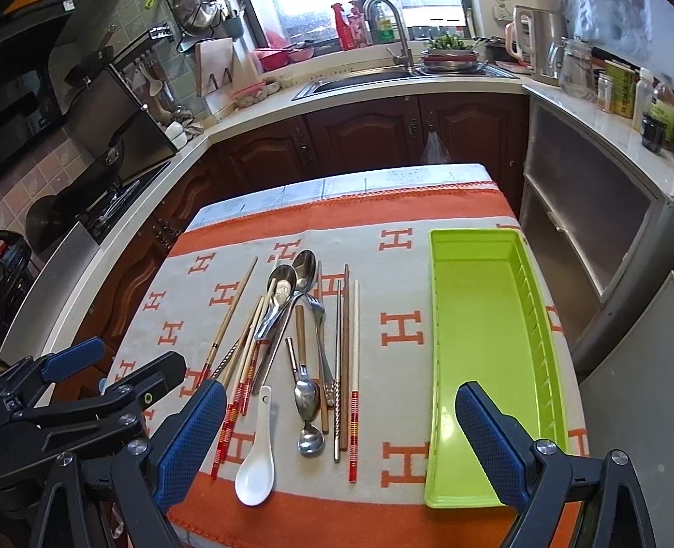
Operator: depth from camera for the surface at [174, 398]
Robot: around 0.324 m
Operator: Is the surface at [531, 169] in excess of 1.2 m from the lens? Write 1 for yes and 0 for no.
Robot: 0
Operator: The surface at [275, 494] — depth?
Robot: around 0.221 m
